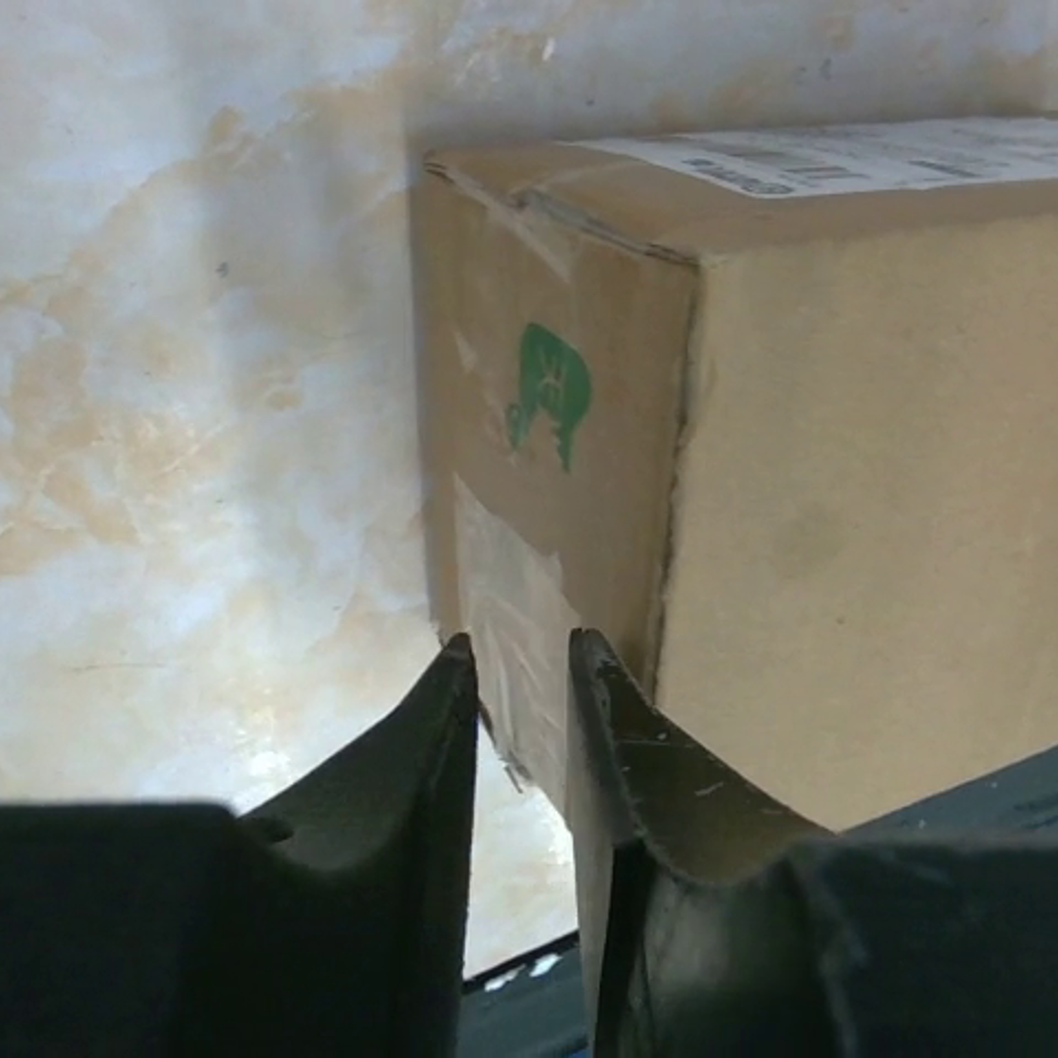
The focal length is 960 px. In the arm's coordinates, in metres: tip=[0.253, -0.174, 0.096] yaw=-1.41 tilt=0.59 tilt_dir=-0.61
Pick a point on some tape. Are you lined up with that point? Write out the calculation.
Tape: at (512, 611)
Spot straight below the gripper: (375, 467)
Gap right in the image ≈ 0.014 m
Gap up in the image ≈ -0.018 m
Image right, in the arm's axes = (cos(yaw), sin(yaw)) = (cos(-1.41), sin(-1.41)) = (0.160, -0.987)
Image up, in the arm's axes = (-sin(yaw), cos(yaw)) = (0.987, 0.160)
Move = gap right * image right + gap up * image up = 0.014 * (0.160, -0.987) + (-0.018) * (0.987, 0.160) = (-0.016, -0.017) m
New position = tip + move = (0.253, -0.174) + (-0.016, -0.017) = (0.237, -0.191) m
Distance to move = sqrt((-0.016)^2 + (-0.017)^2) = 0.023 m
Lined up (within 0.02 m)? 0.023 >= 0.02, so no
